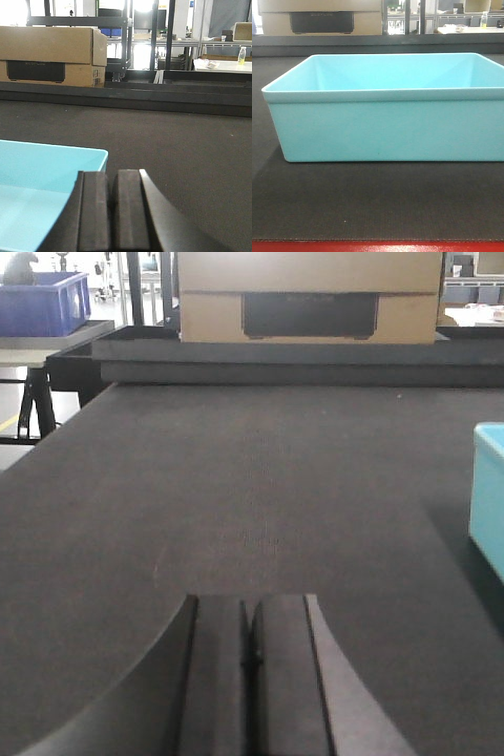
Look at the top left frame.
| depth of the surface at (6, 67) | 40.8 inches |
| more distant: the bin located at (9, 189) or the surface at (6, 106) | the surface at (6, 106) |
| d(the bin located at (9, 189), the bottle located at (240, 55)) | 91.6 inches |
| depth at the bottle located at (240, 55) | 92.0 inches |
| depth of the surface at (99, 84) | 43.8 inches |
